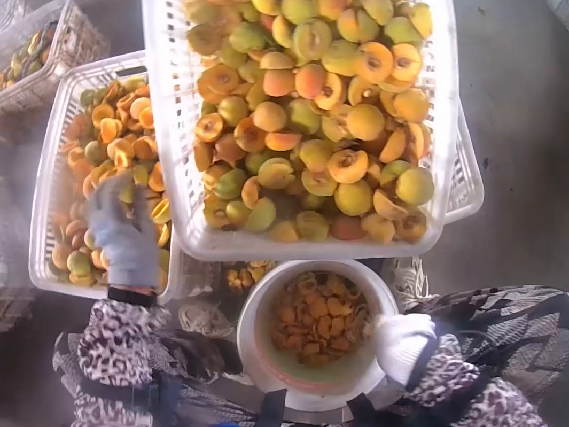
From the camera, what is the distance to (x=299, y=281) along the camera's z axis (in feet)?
2.393

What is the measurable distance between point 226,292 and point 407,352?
495 mm

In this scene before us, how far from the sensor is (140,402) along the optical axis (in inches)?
12.13

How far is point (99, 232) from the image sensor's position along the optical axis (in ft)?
1.093

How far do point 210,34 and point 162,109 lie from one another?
0.518 feet

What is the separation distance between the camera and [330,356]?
697 millimetres

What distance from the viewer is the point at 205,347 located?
0.585 metres

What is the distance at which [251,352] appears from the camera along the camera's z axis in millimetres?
544

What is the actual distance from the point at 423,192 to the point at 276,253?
0.211 m

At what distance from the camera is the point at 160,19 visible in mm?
321

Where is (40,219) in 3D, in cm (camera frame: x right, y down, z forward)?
(-52.0, 1.9, 56.3)

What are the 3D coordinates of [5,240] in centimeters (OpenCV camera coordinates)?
(-82.7, 9.6, 71.6)

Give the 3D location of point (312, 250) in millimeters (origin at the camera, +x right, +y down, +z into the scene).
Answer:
(39, 49, 440)

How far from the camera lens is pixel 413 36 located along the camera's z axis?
0.351 metres

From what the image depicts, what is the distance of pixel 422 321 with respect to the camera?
40.3 cm
